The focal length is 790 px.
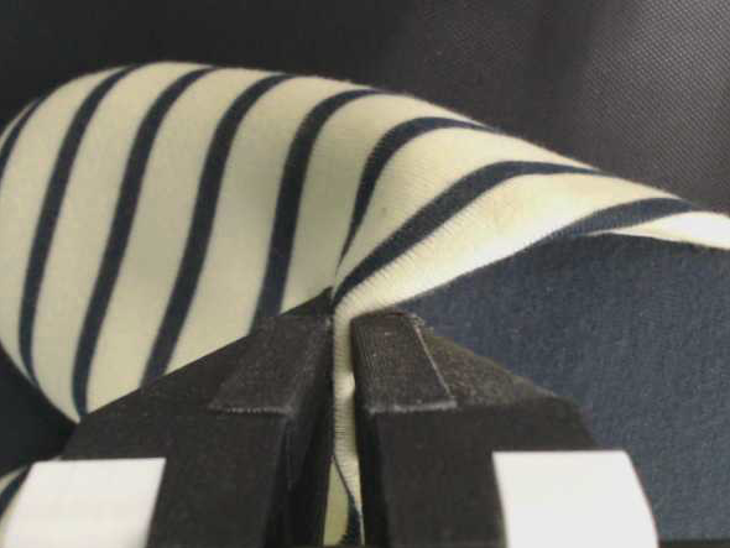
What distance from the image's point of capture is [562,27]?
207 mm

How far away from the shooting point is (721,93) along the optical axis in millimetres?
210

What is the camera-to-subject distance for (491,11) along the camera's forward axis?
206 millimetres

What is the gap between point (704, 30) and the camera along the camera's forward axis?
0.207 metres

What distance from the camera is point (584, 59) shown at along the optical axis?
0.208 metres

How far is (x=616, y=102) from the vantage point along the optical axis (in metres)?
0.211

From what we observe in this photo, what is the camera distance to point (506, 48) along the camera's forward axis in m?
0.208

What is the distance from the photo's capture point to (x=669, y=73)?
20.9cm

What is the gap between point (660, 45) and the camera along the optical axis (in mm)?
208
